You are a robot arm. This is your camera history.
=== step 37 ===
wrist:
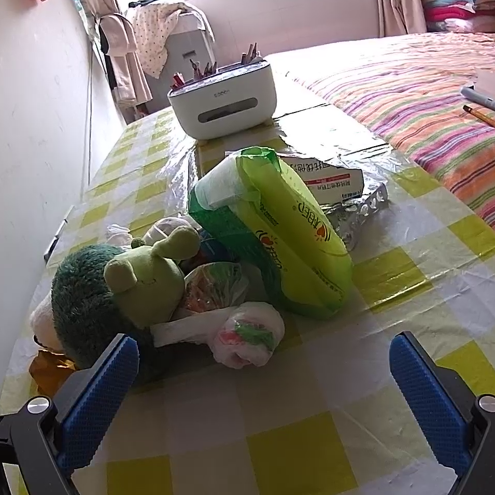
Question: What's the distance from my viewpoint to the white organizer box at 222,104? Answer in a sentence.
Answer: Its depth is about 20.8 inches.

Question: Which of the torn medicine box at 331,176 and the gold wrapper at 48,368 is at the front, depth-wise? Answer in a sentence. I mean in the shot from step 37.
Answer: That would be the gold wrapper.

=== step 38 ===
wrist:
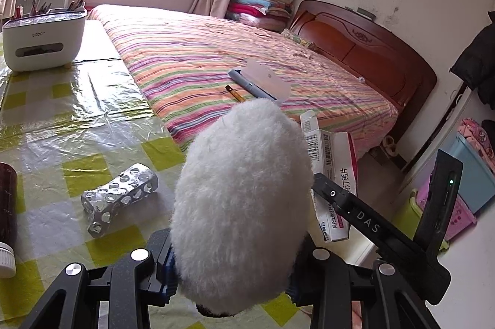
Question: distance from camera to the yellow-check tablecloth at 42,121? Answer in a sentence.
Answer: It's roughly 10.1 inches from the lens.

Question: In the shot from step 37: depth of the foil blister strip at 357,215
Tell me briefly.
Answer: Roughly 11.6 inches from the viewpoint.

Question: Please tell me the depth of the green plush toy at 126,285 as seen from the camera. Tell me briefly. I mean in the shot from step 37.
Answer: About 7.4 inches from the camera.

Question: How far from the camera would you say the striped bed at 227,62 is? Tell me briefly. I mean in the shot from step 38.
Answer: Somewhere near 25.7 inches.

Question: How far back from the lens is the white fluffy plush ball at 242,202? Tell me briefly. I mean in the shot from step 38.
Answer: Roughly 2.9 inches.

